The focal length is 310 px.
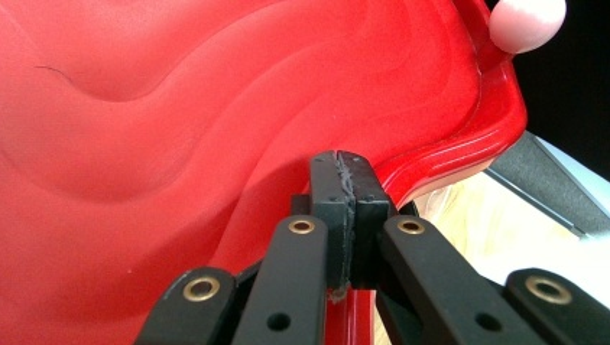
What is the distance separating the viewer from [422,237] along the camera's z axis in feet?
0.23

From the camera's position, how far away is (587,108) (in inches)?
24.57

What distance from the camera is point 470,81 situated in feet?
0.56

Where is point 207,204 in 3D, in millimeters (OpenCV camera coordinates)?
(-30, 10, 97)

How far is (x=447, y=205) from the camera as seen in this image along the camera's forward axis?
496 mm

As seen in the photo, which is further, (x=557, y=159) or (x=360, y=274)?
(x=557, y=159)

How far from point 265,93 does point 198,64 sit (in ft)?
0.08

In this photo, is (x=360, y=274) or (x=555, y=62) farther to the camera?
(x=555, y=62)

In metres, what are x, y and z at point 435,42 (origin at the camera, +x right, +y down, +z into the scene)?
(0.067, -0.067, 0.160)

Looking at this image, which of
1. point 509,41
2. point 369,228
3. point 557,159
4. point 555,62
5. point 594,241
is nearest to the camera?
point 369,228

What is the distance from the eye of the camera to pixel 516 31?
151 mm

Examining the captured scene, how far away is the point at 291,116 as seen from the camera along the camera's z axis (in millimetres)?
116

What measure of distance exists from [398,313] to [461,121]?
0.394ft

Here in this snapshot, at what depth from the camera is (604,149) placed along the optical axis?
0.66 m

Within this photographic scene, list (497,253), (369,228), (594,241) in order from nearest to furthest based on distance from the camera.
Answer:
(369,228)
(497,253)
(594,241)

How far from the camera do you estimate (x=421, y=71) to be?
0.502ft

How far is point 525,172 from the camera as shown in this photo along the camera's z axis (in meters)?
1.33

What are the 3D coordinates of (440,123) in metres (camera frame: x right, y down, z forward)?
(0.066, -0.024, 0.152)

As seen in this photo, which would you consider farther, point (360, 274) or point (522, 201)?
point (522, 201)

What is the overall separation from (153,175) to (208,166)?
0.02 meters

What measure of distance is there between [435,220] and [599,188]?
54.57 inches

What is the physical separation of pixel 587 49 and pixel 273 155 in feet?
2.33
